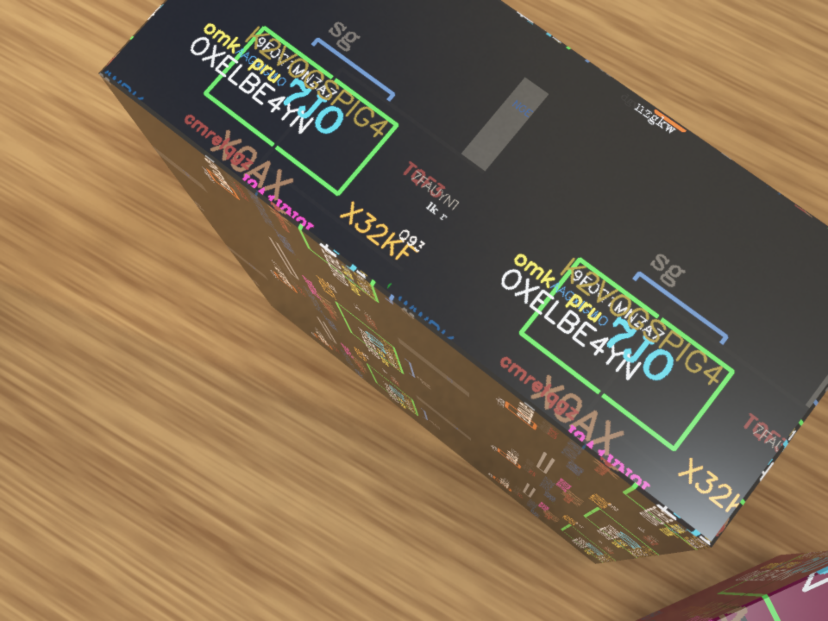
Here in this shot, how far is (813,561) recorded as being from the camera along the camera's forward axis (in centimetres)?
32.3

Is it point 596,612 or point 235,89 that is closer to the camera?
point 235,89

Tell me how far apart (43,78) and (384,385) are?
19.7 cm

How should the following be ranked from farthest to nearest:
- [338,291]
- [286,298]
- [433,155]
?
[286,298] > [338,291] > [433,155]

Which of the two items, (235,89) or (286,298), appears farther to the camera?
(286,298)

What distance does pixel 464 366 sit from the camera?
217 mm

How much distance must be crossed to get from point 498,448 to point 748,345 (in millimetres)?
102

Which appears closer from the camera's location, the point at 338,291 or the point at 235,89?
the point at 235,89

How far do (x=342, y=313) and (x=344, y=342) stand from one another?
0.201 ft

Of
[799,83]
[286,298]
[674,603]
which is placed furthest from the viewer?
[799,83]

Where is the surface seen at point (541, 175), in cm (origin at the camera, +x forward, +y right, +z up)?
(21.4, 2.5, 2.6)

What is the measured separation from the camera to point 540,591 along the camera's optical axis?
388mm

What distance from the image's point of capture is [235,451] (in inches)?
15.95

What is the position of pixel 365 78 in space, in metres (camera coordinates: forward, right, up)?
(0.221, -0.010, 0.046)

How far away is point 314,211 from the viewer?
0.215 metres

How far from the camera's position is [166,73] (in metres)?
0.224

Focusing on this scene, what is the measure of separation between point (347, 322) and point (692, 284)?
4.30 inches

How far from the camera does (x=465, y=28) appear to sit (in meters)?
0.222

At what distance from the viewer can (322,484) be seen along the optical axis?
0.401 metres

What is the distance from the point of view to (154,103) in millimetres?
222

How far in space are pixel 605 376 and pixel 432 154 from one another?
0.055 m

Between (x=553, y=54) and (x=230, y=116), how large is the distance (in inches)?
2.58

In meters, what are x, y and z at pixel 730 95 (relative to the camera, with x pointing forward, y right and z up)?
(0.428, 0.123, 0.083)
